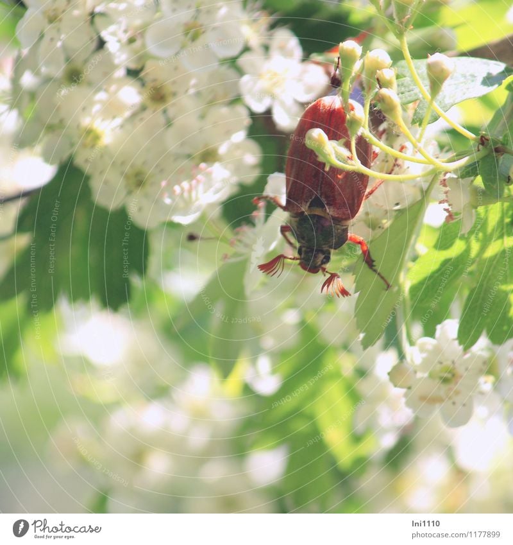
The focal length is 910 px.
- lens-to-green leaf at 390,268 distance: 0.12 m
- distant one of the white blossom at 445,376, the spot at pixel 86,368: the spot at pixel 86,368
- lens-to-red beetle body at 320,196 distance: 0.11 m
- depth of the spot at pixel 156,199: 0.14 m
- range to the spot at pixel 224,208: 0.14 m
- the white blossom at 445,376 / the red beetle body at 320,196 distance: 0.04 m
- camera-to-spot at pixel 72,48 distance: 0.13 m
